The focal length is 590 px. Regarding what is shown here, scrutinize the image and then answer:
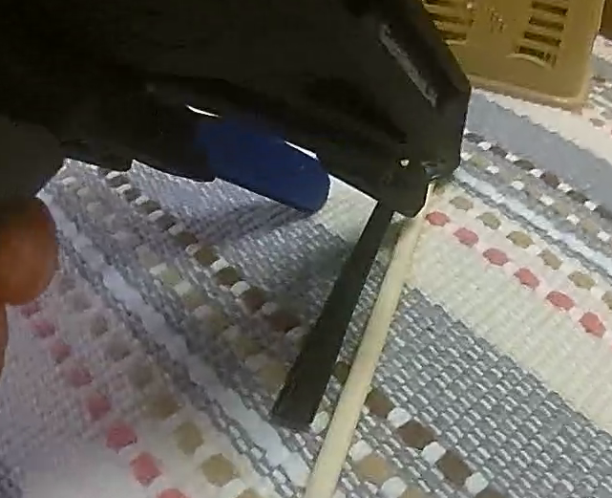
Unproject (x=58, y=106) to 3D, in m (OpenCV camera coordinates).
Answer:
(-0.034, -0.021, 0.075)

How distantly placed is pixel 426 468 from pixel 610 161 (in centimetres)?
16.7

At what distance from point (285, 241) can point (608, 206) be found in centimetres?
11.9

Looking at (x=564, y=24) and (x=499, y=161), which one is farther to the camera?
(x=564, y=24)

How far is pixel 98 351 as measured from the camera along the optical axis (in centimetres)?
15.4

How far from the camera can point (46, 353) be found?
15.4cm

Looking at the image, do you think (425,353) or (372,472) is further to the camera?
(425,353)

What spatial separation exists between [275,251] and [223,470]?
0.242ft

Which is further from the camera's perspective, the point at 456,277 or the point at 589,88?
the point at 589,88

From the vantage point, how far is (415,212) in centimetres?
19.0

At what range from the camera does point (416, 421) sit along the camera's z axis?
133mm

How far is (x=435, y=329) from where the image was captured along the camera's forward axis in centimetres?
15.5

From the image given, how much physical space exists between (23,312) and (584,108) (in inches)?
10.02

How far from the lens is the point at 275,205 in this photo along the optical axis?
0.198m

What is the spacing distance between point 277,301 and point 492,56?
0.610 ft

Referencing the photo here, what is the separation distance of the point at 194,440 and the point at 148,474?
1.4 cm

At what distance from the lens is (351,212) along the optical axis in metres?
0.194

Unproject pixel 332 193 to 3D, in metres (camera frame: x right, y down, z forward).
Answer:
(0.009, -0.019, 0.203)

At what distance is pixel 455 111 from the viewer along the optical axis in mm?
130

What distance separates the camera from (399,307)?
0.161 m

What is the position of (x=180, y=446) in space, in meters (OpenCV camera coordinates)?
(-0.030, 0.045, 0.130)

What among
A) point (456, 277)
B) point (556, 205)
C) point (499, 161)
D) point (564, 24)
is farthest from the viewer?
point (564, 24)

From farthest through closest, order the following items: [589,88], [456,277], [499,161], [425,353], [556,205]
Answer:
1. [589,88]
2. [499,161]
3. [556,205]
4. [456,277]
5. [425,353]
